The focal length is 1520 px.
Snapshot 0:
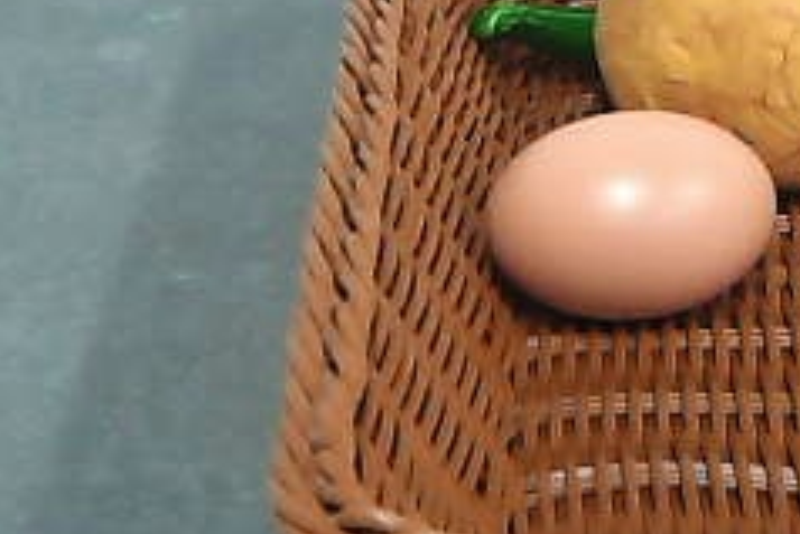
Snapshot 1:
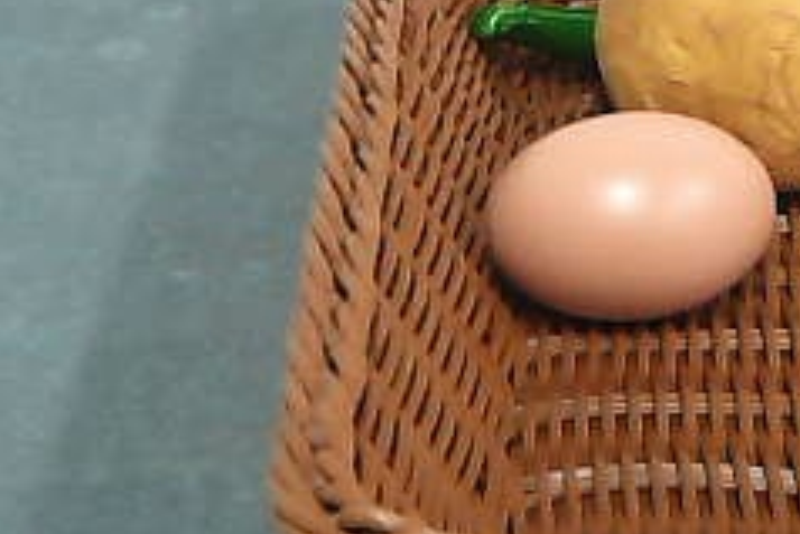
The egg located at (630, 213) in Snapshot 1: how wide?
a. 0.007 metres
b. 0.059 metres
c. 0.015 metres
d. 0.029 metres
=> b.
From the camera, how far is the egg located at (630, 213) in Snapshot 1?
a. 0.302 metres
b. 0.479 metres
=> a.
